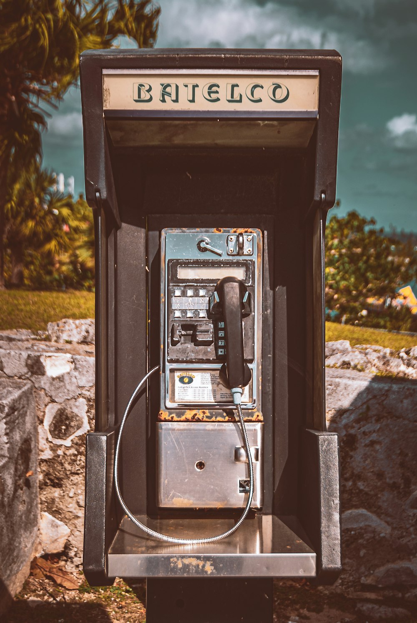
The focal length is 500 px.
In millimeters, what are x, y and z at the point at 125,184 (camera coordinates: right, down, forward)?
(-295, -455, 1794)

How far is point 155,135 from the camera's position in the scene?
65.2 inches

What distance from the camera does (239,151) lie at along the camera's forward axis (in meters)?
1.74

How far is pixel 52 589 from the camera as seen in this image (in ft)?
8.13

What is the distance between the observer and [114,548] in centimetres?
152

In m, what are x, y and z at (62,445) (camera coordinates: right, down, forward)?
(-0.74, 0.68, 2.55)

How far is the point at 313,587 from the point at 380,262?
191cm

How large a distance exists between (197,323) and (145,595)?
1.69 metres

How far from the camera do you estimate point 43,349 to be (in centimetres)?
268

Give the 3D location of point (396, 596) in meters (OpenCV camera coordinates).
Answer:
(0.93, 1.41, 2.48)

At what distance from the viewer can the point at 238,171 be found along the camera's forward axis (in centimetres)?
182

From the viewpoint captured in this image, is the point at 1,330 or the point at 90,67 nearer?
the point at 90,67

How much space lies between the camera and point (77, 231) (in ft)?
11.8

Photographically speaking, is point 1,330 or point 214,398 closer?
point 214,398

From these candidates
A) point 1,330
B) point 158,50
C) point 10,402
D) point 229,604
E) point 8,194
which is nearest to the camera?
point 158,50

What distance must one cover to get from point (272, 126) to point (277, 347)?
74cm

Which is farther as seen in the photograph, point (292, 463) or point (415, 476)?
point (415, 476)

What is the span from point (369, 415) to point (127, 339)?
4.42 ft

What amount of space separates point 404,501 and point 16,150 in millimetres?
3205

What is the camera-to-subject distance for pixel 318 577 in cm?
147

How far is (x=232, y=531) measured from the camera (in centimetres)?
153

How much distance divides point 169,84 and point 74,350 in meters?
1.64

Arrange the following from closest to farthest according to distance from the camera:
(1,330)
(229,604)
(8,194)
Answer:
(229,604)
(1,330)
(8,194)
